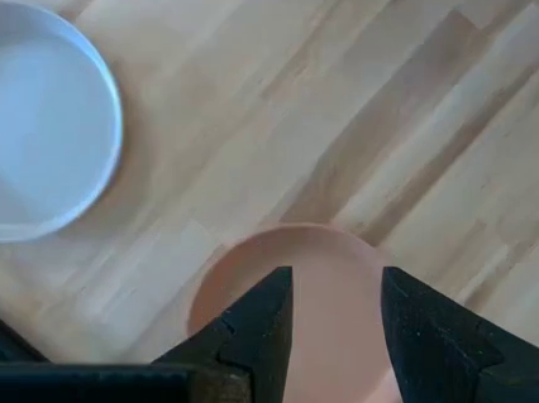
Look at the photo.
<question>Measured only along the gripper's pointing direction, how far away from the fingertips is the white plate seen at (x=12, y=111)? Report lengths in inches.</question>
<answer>9.6 in.</answer>
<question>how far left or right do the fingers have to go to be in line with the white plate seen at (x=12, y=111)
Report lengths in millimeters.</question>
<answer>251 mm left.</answer>
